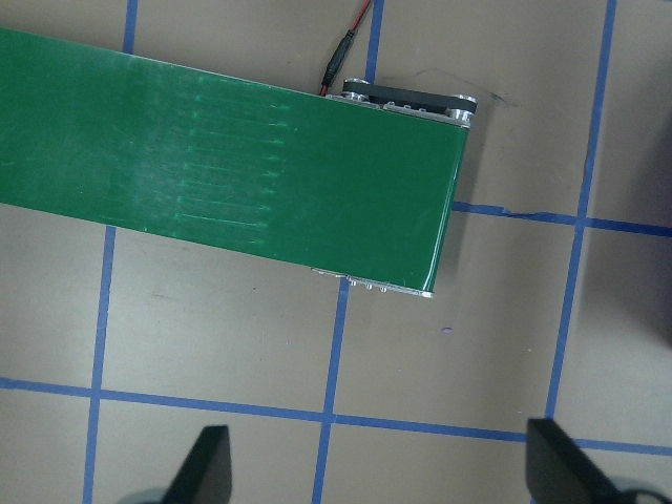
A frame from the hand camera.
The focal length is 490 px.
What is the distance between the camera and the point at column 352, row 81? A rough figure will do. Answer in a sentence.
In camera coordinates, the point at column 352, row 81 has a depth of 45cm.
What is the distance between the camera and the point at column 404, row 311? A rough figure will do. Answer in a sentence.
In camera coordinates, the point at column 404, row 311 has a depth of 51cm.
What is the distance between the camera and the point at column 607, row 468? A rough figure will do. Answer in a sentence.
In camera coordinates, the point at column 607, row 468 has a depth of 54cm.
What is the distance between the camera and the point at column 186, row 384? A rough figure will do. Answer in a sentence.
In camera coordinates, the point at column 186, row 384 has a depth of 51cm.
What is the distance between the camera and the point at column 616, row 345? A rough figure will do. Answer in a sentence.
In camera coordinates, the point at column 616, row 345 has a depth of 52cm.
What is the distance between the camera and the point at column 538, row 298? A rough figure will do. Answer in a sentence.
In camera coordinates, the point at column 538, row 298 has a depth of 52cm.
